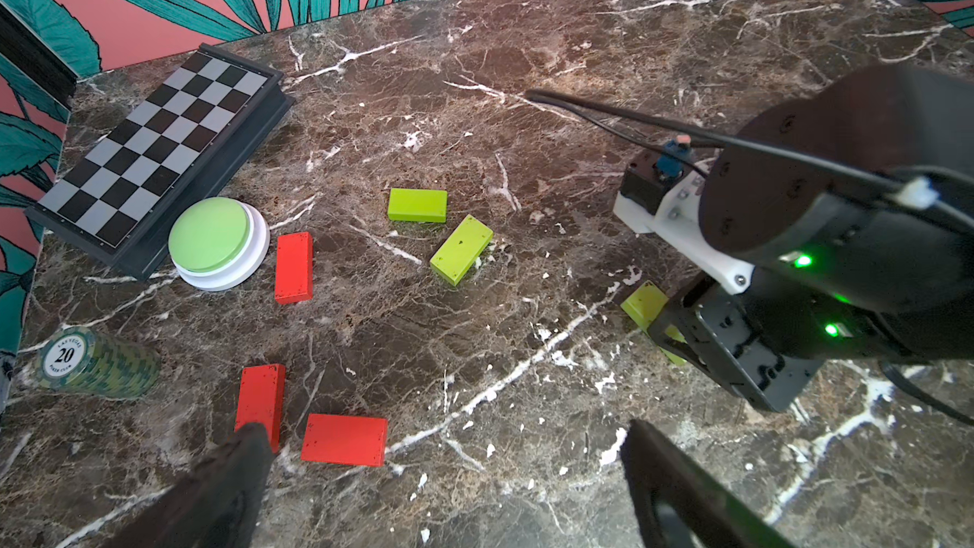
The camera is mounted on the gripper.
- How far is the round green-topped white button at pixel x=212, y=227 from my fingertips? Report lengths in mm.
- ~330 mm
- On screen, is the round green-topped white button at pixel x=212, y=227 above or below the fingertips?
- above
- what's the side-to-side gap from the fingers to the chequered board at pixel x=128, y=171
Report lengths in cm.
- left: 31.5 cm
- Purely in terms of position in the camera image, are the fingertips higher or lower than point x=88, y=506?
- higher
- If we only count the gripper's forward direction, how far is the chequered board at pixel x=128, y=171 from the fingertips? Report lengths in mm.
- ~289 mm
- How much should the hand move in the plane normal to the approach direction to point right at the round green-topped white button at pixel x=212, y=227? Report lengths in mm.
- left: 215 mm, down: 61 mm
